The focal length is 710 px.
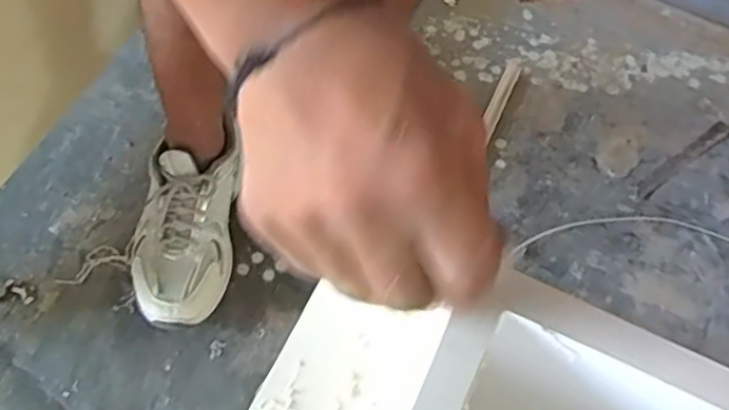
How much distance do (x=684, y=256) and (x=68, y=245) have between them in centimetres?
72.6

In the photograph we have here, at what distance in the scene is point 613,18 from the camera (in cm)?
104.2

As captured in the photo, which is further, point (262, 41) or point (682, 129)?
point (682, 129)

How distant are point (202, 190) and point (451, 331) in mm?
508

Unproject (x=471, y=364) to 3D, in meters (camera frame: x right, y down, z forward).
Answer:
(0.040, 0.060, 0.274)

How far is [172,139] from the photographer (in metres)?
0.742

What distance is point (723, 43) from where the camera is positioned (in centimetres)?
104.4

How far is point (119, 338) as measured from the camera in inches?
30.24

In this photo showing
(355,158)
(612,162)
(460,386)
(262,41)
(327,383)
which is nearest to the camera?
(355,158)

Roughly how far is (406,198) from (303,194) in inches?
1.38

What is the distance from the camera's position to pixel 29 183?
83.5 cm

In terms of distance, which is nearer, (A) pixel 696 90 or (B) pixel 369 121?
(B) pixel 369 121

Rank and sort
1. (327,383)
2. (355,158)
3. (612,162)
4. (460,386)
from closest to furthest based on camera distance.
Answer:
1. (355,158)
2. (460,386)
3. (327,383)
4. (612,162)

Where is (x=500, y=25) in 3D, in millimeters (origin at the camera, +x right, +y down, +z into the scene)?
(195, -258, 1020)

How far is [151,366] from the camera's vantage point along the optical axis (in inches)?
29.86

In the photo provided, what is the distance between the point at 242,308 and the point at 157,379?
0.116 meters

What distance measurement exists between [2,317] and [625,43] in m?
0.879

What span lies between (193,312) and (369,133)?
1.863 feet

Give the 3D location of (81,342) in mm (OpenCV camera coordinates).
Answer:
(-306, 148, 761)

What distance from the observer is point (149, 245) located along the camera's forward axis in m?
0.746

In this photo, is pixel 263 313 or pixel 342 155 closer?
pixel 342 155

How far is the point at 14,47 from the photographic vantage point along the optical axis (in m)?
0.674

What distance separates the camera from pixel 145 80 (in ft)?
3.009
